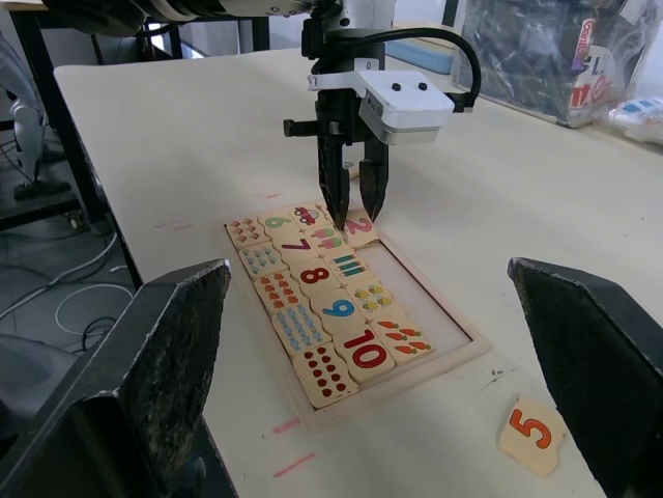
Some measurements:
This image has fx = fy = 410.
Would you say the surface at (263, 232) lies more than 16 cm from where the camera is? Yes
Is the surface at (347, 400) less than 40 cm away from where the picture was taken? Yes
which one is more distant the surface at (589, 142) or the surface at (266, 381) It's the surface at (589, 142).
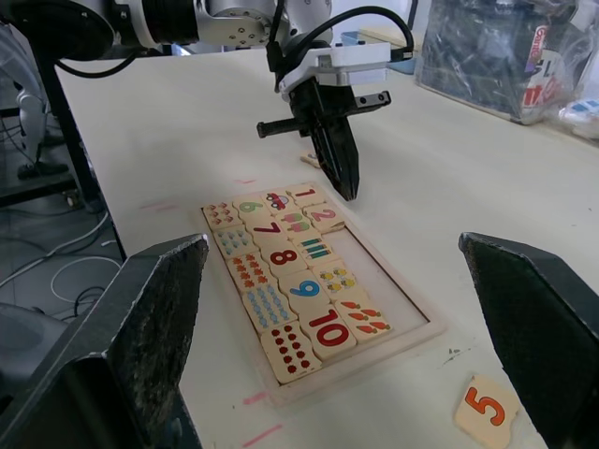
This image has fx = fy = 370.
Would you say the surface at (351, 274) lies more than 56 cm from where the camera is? No
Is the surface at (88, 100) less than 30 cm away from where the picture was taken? No
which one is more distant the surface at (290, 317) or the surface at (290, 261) It's the surface at (290, 261).
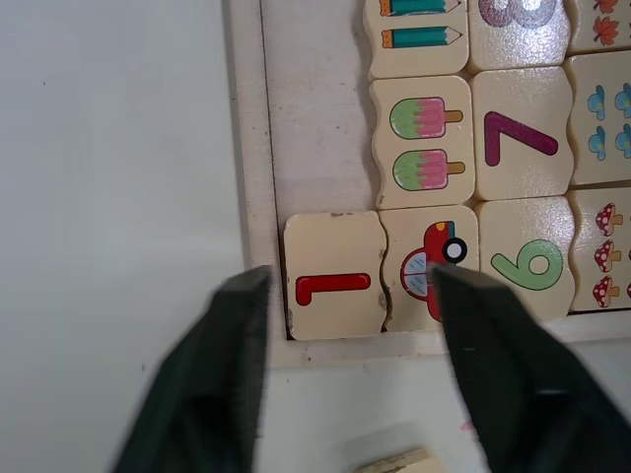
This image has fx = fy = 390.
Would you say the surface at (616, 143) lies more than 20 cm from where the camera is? No
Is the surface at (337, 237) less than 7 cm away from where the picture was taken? No
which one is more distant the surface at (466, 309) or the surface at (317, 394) It's the surface at (317, 394).
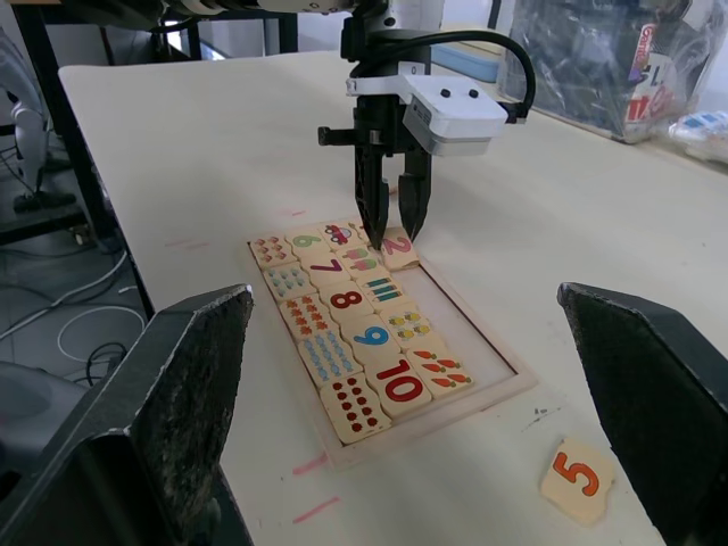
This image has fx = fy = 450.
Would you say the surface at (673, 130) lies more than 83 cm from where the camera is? No
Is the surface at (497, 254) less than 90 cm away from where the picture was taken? Yes
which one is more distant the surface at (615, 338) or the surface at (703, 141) It's the surface at (703, 141).
